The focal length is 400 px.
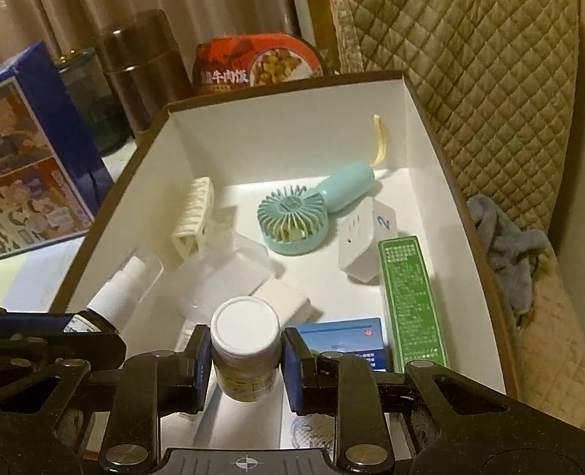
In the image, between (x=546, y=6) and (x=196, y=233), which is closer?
(x=196, y=233)

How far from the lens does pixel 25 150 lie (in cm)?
35.6

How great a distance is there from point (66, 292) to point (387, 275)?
8.21 inches

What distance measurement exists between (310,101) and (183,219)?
16.6 cm

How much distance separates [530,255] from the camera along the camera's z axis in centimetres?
60.5

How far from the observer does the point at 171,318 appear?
33.3 centimetres

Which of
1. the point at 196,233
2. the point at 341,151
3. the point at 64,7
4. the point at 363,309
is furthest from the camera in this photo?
the point at 64,7

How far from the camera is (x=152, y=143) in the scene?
14.09 inches

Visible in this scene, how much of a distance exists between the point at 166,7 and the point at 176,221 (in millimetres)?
1172

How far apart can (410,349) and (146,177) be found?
0.258 metres

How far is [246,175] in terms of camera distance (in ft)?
1.475

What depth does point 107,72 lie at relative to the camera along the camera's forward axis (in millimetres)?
486

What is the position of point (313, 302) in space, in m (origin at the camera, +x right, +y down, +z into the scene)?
(0.018, 0.053, 0.331)

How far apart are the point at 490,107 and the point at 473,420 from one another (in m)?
0.629

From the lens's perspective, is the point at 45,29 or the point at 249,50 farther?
the point at 45,29

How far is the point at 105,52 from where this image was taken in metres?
0.465

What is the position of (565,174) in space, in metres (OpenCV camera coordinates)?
(0.583, -0.131, 0.722)

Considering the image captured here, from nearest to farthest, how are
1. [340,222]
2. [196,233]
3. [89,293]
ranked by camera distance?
[89,293] < [196,233] < [340,222]

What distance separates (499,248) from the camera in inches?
23.25

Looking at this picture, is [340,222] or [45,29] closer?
[340,222]

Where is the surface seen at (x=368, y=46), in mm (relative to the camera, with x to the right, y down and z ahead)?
(112, -266, 526)

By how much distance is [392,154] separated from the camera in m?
0.419

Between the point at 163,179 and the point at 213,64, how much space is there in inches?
9.35
